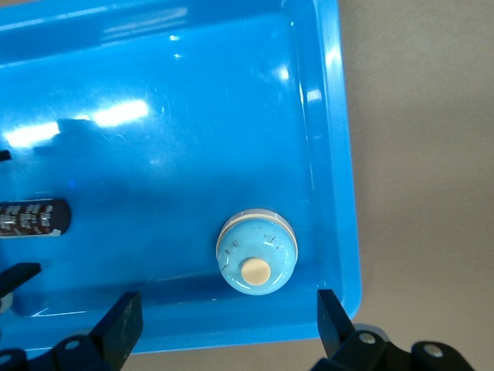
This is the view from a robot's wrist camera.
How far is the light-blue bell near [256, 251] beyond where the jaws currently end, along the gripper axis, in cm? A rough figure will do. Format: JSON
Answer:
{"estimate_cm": 5}
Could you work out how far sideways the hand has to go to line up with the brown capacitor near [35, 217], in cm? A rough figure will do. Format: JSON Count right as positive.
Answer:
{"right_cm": -15}
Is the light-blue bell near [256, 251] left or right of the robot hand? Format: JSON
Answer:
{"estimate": "right"}
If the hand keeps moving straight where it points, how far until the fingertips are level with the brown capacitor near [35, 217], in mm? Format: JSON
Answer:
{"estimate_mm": 58}
